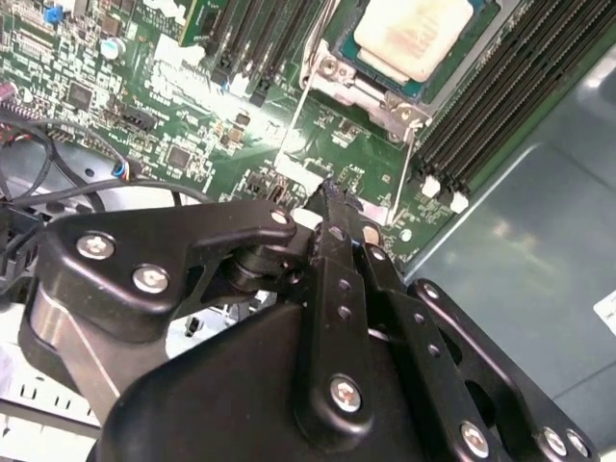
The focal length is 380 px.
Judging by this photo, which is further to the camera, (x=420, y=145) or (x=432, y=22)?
(x=420, y=145)

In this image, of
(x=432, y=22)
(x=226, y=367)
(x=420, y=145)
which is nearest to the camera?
(x=226, y=367)

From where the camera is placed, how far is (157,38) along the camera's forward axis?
0.608ft

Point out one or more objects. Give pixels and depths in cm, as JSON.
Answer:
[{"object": "thin locking lever", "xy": [408, 160], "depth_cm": 21.8}, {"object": "cpu cover", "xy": [410, 35], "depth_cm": 17.4}]

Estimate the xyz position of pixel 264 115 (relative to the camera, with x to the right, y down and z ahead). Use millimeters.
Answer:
(-23, -62, 206)

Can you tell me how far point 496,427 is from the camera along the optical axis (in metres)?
0.091

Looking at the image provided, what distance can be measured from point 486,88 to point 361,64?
0.066m

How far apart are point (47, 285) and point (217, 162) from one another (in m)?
0.164

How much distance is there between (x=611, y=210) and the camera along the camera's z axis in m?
0.151

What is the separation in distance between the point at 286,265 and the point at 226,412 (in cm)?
5.8

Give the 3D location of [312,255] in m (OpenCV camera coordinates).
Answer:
(0.002, 0.007, 0.109)

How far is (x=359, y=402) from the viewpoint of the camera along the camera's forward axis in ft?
0.203

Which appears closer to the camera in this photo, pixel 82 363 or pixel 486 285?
pixel 82 363

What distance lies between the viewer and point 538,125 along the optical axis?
0.674 feet

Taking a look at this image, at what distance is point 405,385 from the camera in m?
0.079

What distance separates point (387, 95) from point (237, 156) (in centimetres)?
8.9

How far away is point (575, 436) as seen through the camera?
0.086 m

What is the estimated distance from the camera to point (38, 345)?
0.238 ft
